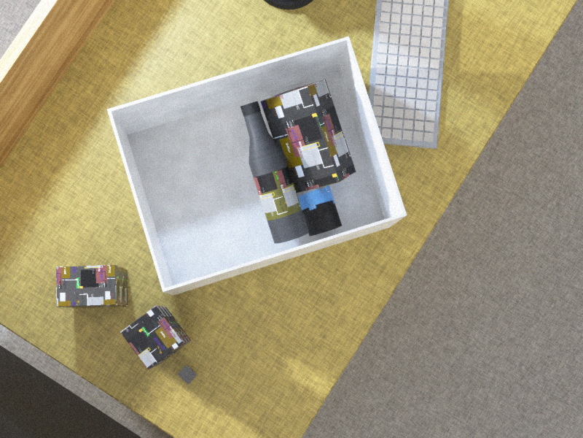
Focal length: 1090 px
<question>Length of the straight line joining the box @ 309,136 and the block @ 187,374? In m, please. A rough figure will do. Digits only.</question>
<answer>0.5</answer>
<question>depth from camera for the box @ 309,136
In m, please. A rough figure will do. Digits only.</question>
<answer>1.8</answer>
<question>Order the spot at pixel 288,262 and the spot at pixel 138,426 by distance to the camera: which is closest?</question>
<answer>spot at pixel 288,262</answer>
